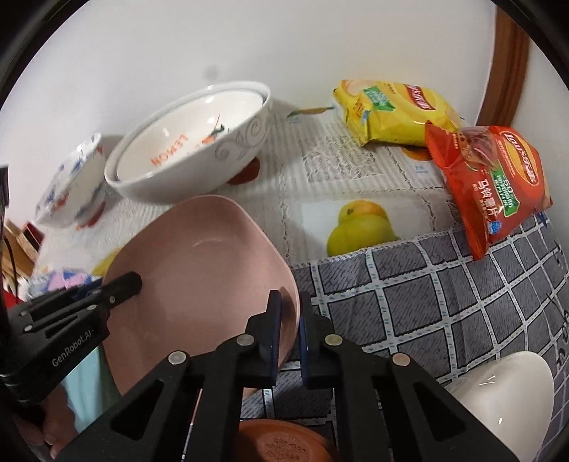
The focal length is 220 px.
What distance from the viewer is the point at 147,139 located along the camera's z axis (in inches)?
8.69

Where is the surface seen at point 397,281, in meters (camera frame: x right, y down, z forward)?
(0.073, 0.026, 0.134)

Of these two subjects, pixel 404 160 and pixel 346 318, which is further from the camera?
pixel 404 160

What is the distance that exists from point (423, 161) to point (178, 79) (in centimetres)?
33.9

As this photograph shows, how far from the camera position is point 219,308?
0.458 feet

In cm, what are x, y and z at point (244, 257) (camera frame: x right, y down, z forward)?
(-3.1, 1.1, 14.8)

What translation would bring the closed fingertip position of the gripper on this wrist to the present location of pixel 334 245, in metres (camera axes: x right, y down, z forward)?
(0.032, -0.034, 0.026)

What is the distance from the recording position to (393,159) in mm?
204

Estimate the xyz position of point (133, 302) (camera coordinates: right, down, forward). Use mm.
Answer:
(-128, 50, 142)

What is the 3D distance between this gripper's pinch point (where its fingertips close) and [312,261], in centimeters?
3.6

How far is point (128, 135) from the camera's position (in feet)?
0.662

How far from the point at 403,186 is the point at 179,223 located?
0.201 m

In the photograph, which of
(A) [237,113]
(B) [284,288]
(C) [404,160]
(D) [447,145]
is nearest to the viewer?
(B) [284,288]

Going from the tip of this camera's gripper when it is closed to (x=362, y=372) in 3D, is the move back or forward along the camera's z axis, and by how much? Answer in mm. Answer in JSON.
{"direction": "back", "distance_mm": 71}

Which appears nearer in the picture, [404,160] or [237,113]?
[404,160]

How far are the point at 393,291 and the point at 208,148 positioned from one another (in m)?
0.160

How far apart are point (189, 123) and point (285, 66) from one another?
0.506ft

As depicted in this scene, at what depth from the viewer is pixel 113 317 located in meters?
0.122

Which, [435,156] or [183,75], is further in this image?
[183,75]

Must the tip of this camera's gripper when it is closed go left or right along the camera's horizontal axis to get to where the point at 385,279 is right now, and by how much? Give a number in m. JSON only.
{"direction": "right", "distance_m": 0.064}

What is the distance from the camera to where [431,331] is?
0.372ft

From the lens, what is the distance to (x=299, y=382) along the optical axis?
0.112 m

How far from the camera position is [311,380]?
0.063m

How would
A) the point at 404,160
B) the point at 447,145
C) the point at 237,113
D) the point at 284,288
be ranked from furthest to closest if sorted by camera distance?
the point at 237,113, the point at 404,160, the point at 447,145, the point at 284,288

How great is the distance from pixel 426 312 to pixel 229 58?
1.155ft

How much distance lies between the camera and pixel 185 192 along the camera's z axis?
0.163m

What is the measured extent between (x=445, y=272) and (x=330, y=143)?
0.584 ft
